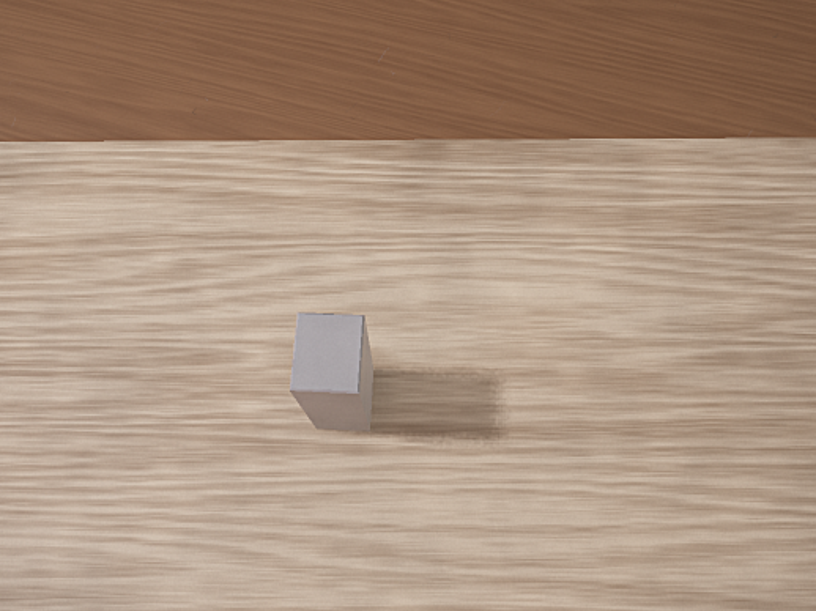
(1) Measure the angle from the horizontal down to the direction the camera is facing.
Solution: 71°
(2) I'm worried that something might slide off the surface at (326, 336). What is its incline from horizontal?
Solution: 0°
